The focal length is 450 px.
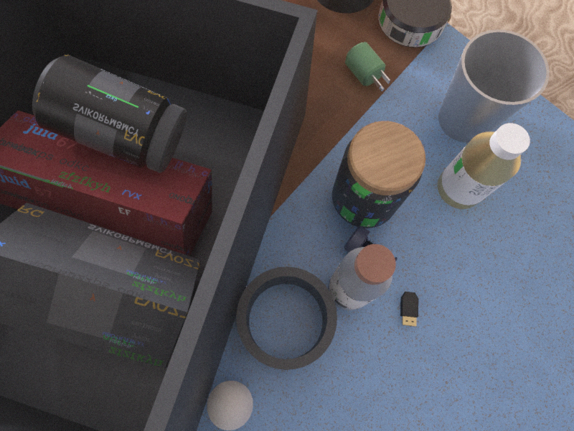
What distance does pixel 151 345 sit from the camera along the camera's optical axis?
376 mm

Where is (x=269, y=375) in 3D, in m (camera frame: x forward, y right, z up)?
(0.451, -0.018, -0.160)

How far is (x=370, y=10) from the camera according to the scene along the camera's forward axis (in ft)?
1.930

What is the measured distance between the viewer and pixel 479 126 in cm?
48.5

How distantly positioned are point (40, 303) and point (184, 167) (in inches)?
6.75

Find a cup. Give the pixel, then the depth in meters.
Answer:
[496, 75], 0.503 meters

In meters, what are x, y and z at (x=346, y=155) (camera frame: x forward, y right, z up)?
(0.418, 0.056, 0.056)

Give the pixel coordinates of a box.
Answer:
(92,285)

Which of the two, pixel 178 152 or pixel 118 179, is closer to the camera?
pixel 118 179

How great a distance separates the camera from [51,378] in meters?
0.442

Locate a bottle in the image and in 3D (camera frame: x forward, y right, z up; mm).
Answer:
(362, 276), at (347, 58, -47)

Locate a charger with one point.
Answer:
(366, 65)

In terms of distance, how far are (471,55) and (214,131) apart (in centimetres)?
29.2

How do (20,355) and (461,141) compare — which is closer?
(20,355)

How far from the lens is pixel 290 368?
0.408 meters

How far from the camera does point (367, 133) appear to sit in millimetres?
406

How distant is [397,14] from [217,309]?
41.7 cm

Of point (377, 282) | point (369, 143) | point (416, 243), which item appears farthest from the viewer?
point (416, 243)

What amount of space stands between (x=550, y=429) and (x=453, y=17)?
0.646 meters

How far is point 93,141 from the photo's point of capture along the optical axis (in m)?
0.388

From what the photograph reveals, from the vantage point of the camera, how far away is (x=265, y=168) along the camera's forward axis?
36.2 cm
